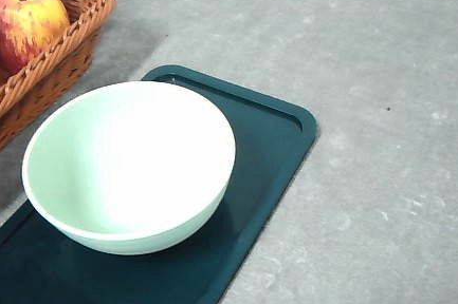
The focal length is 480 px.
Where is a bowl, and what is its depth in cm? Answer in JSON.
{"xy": [128, 167], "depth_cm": 35.8}
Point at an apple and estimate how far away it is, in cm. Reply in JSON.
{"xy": [24, 15], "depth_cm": 37.7}
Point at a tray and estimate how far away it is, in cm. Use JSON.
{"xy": [53, 295], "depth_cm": 31.7}
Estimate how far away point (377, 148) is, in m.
0.39
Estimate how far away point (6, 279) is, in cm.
32.5
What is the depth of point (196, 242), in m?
0.34
